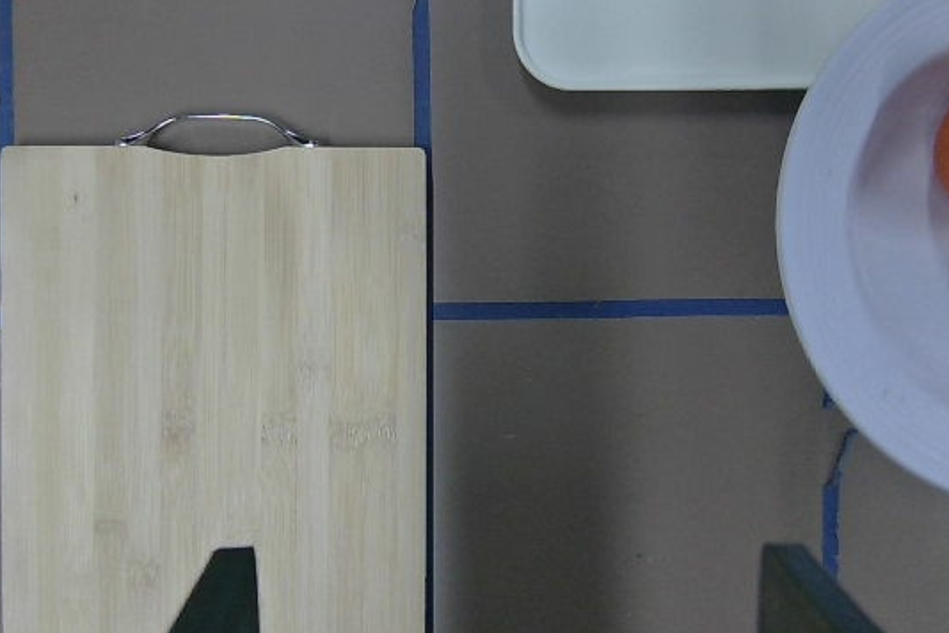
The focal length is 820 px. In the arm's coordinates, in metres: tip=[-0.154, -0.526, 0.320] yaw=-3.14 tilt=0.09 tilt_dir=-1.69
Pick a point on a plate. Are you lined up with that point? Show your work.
Plate: at (887, 269)
Where the gripper would land: (452, 363)
Gap right in the picture: about 0.217 m
Gap up in the picture: about 0.054 m
Picture right, in the arm's axes = (cos(yaw), sin(yaw)) = (cos(-3.14), sin(-3.14)) = (-1.000, -0.002)
Picture up, in the arm's axes = (-sin(yaw), cos(yaw)) = (0.002, -1.000)
Move = gap right * picture right + gap up * picture up = 0.217 * (-1.000, -0.002) + 0.054 * (0.002, -1.000) = (-0.217, -0.054) m
Target = tip + move = (-0.154, -0.526) + (-0.217, -0.054) = (-0.371, -0.580) m
Distance to move = sqrt((-0.217)^2 + (-0.054)^2) = 0.224 m
Lined up (within 0.02 m)? 0.224 >= 0.02, so no
